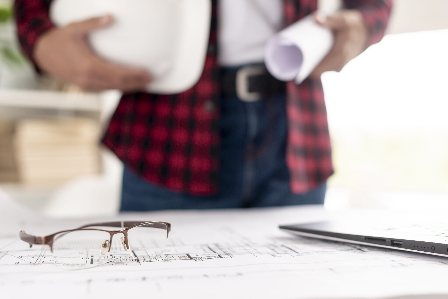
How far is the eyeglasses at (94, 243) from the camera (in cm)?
31.6
